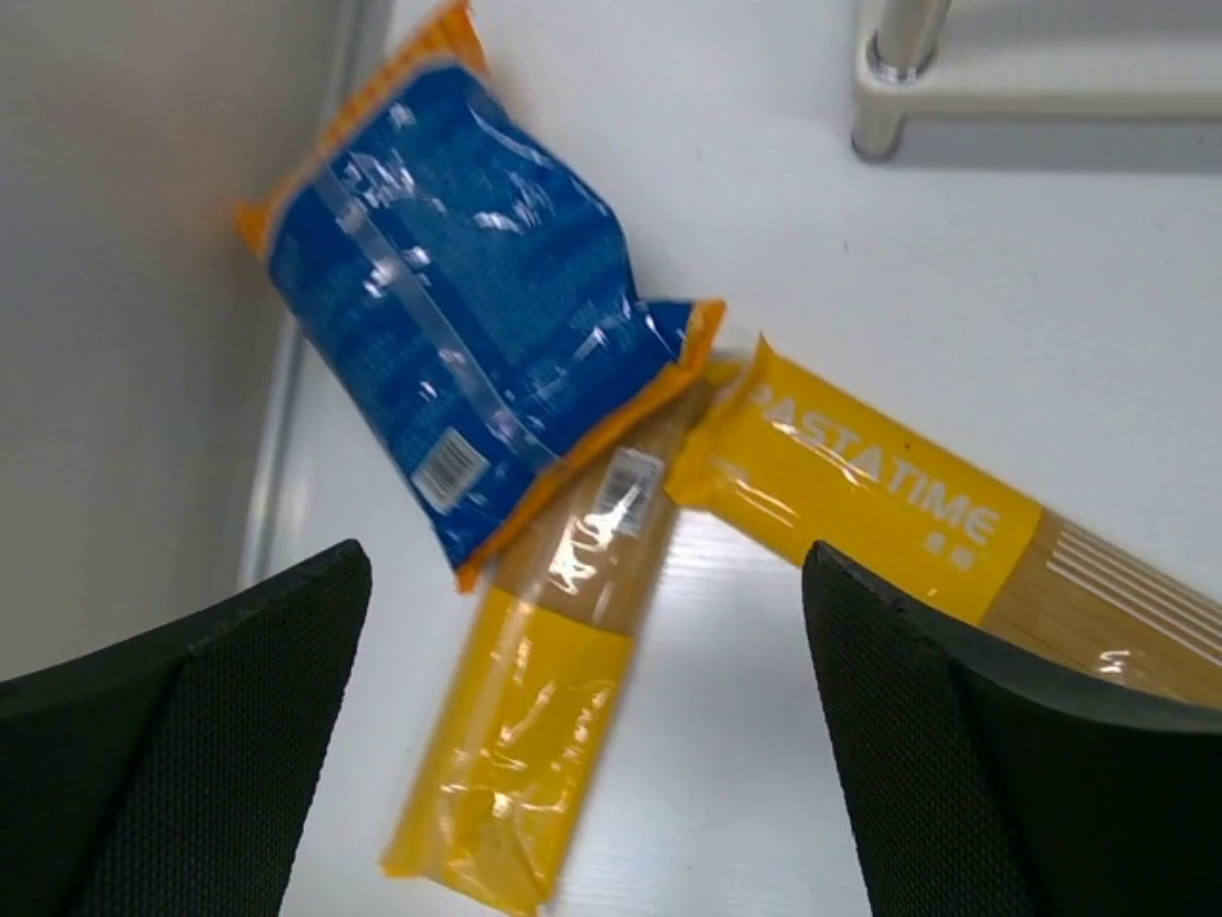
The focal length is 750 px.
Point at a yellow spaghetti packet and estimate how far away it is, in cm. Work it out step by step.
Pixel: (545, 726)
Edges: (485, 595), (635, 651)
Size in pixels = sqrt((635 - 485)**2 + (651 - 595)**2) = 160 px
Real size ~ 7.7 cm
Distance from the camera = focal length * real size / size in pixels = 750 * 7.7 / 160 = 36.1 cm
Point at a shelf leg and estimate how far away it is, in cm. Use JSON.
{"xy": [898, 48], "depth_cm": 31.5}
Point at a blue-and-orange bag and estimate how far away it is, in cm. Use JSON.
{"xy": [470, 316], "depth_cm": 34.0}
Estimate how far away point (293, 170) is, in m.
0.467
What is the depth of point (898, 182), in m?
0.391
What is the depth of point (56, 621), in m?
0.335
